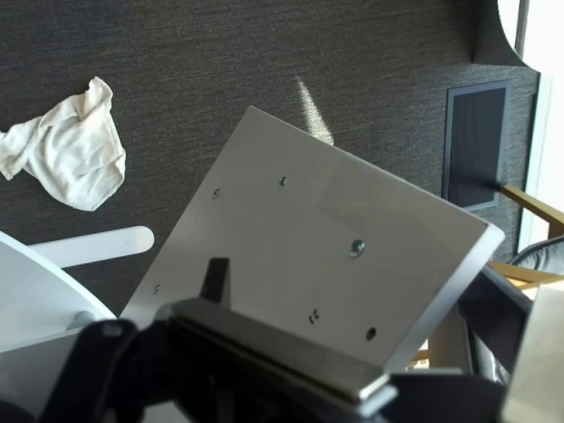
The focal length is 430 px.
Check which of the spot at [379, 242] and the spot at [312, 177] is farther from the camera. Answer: the spot at [312, 177]
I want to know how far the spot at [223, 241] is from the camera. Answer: approx. 30.1 cm
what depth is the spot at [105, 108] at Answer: approx. 110.4 cm
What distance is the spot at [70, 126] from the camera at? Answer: approx. 109.4 cm
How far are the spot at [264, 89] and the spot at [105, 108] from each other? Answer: approx. 43.6 cm
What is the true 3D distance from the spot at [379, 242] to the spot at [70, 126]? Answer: approx. 111.5 cm
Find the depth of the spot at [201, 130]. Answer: approx. 121.9 cm
